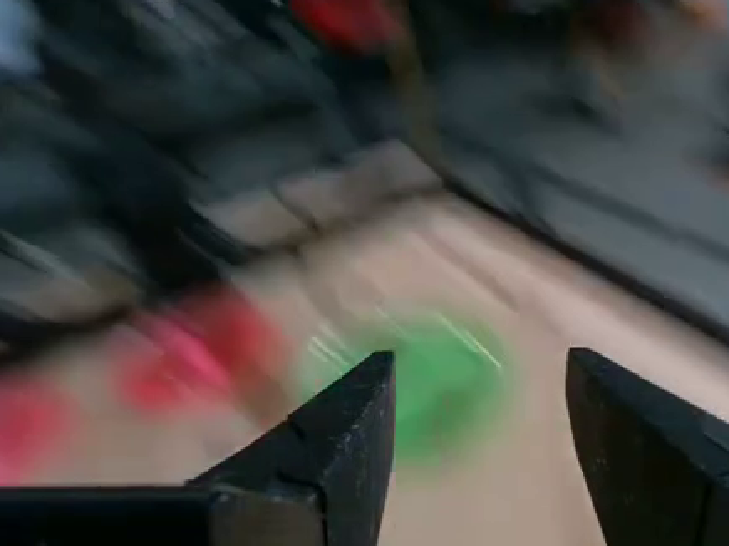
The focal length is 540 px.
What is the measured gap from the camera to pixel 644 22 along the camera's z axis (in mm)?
3618

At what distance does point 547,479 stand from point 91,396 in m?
0.446

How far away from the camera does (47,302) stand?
72.5 centimetres

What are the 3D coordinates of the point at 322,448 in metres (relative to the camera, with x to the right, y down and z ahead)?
(-0.005, 0.021, 0.066)

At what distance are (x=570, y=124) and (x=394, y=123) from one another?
1.070 m

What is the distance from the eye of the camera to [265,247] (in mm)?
715

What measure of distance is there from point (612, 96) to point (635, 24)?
0.773 meters

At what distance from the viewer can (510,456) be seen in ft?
1.137

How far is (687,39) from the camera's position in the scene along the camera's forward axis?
3.565 meters

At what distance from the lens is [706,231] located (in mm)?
1970

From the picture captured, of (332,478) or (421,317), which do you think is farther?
(421,317)

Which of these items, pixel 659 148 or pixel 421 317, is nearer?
pixel 421 317

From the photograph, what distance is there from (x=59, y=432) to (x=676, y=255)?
199.2cm

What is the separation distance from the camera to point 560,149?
283.0 cm

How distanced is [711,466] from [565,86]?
158.30 inches

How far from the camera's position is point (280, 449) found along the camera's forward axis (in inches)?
2.61

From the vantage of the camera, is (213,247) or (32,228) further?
(32,228)

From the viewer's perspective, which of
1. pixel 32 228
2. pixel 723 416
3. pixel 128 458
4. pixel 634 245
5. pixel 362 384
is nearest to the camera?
pixel 362 384

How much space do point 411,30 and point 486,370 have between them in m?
2.306

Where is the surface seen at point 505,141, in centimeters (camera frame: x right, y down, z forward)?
(81.3, -75.7, 304.7)

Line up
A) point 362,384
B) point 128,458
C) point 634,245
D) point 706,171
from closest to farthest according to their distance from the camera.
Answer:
point 362,384 < point 128,458 < point 634,245 < point 706,171

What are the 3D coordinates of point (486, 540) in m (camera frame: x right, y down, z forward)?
(0.071, 0.155, 0.306)

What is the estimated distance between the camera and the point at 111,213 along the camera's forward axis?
611mm
